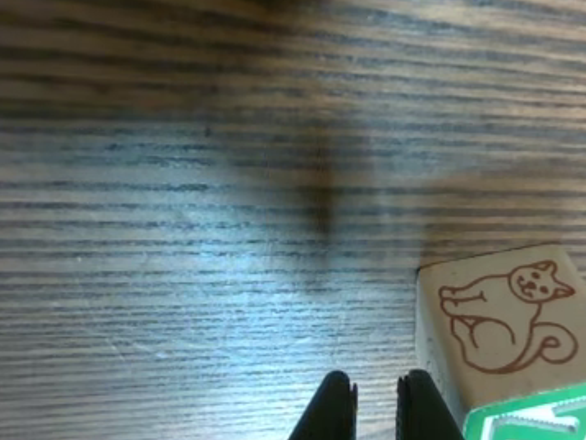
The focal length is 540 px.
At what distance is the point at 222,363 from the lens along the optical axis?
116 mm

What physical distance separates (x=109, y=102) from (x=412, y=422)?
0.060m

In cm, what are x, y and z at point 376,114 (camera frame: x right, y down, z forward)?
(1.3, -1.6, 7.9)

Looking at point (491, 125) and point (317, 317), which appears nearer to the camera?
point (491, 125)

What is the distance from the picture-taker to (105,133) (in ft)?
0.258

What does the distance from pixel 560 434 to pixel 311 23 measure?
80mm

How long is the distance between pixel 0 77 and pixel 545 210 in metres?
0.088

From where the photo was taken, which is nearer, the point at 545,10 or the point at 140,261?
the point at 545,10

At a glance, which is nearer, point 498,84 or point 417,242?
point 498,84

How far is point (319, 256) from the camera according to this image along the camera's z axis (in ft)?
0.320

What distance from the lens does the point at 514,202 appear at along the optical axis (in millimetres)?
92

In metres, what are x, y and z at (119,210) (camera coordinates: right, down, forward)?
(-0.027, -0.001, 0.088)

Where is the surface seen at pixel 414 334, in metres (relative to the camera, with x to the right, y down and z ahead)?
(0.027, 0.025, 0.115)

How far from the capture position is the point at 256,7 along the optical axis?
6.8cm

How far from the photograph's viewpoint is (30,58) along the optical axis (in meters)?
0.071

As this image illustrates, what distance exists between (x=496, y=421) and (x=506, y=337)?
1.4 centimetres

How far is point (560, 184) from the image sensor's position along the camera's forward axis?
9.0 centimetres

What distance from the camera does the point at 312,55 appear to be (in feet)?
0.237

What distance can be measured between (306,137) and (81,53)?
0.103ft

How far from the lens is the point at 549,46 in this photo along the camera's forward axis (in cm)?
7.3
